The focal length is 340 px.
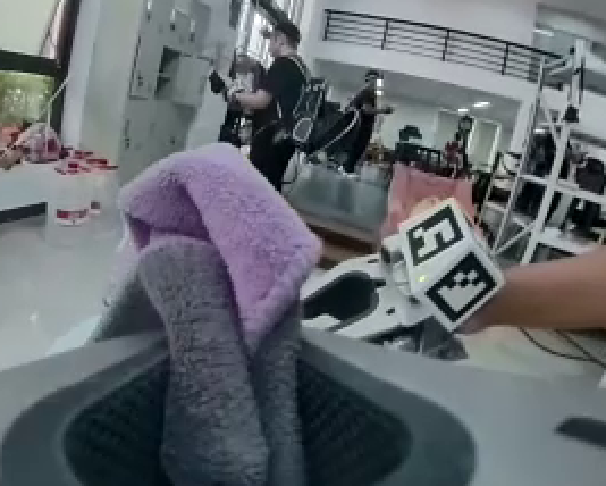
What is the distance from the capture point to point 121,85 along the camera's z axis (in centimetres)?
192.2

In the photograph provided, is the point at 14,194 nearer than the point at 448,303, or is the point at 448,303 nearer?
the point at 448,303

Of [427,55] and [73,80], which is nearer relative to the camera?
[73,80]

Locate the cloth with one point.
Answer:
(221, 255)

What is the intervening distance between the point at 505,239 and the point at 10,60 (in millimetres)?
4202

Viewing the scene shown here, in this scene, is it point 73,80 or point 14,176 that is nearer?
point 14,176

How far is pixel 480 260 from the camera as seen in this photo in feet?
0.921

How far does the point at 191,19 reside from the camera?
227.2 centimetres

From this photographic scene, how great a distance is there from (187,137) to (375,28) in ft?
20.811

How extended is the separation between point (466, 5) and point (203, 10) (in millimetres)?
6863

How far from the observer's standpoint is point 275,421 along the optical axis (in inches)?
3.79

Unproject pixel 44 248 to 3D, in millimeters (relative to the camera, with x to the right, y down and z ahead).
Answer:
(-1536, 108, 1720)

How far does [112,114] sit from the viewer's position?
1999mm

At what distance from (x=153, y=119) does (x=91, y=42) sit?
2.524 feet

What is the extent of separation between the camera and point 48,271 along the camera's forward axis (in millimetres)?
1582

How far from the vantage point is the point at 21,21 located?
4.967 ft

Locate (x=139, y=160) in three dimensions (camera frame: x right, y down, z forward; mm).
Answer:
(-1224, -597, 2322)

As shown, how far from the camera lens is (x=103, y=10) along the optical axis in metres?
1.787
